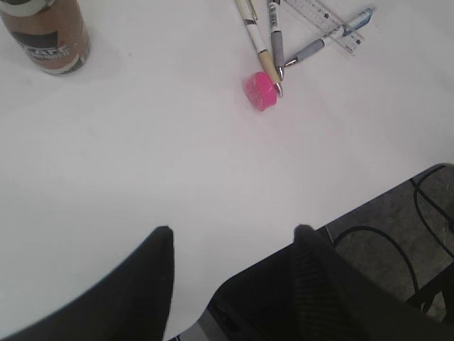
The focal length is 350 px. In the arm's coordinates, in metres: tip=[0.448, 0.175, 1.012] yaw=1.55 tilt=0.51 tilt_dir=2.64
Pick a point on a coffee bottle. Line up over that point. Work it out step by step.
Coffee bottle: at (47, 28)
Going straight down, the gripper lands at: (171, 207)
Error right in the picture ≈ -0.101 m
Error up in the picture ≈ 0.137 m
Picture right, in the arm's axes = (cos(yaw), sin(yaw)) = (cos(1.55), sin(1.55)) = (0.021, 1.000)
Picture up, in the arm's axes = (-sin(yaw), cos(yaw)) = (-1.000, 0.021)
Move = error right · picture right + error up · picture up = -0.101 · (0.021, 1.000) + 0.137 · (-1.000, 0.021) = (-0.139, -0.098) m
Target = tip + move = (0.448, 0.175) + (-0.139, -0.098) = (0.309, 0.077) m
Length of the move = √((-0.139)² + (-0.098)²) = 0.170 m
Lined up to begin with (within 0.02 m)? 0.170 ≥ 0.02, so no
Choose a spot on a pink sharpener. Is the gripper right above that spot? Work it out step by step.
Pink sharpener: at (259, 88)
Going straight down, the gripper lands at: (171, 207)
Error right in the picture ≈ 0.083 m
Error up in the picture ≈ 0.123 m
Picture right, in the arm's axes = (cos(yaw), sin(yaw)) = (cos(1.55), sin(1.55)) = (0.021, 1.000)
Picture up, in the arm's axes = (-sin(yaw), cos(yaw)) = (-1.000, 0.021)
Move = error right · picture right + error up · picture up = 0.083 · (0.021, 1.000) + 0.123 · (-1.000, 0.021) = (-0.121, 0.086) m
Target = tip + move = (0.448, 0.175) + (-0.121, 0.086) = (0.327, 0.261) m
Length of the move = √((-0.121)² + 0.086²) = 0.148 m
Lined up (within 0.02 m)? 0.148 ≥ 0.02, so no
